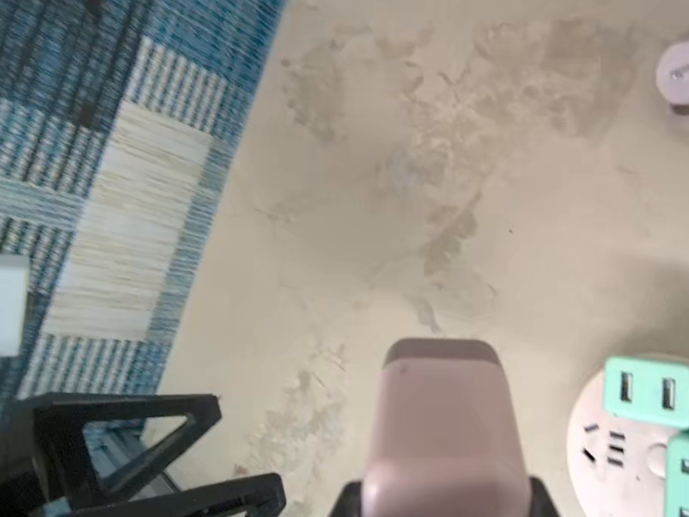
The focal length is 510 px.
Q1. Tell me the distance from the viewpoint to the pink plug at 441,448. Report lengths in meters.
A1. I'd say 0.076 meters.

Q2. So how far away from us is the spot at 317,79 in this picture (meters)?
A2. The spot at 317,79 sits about 0.537 meters away.

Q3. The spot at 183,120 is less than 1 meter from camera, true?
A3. yes

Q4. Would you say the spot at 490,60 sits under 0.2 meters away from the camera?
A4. no

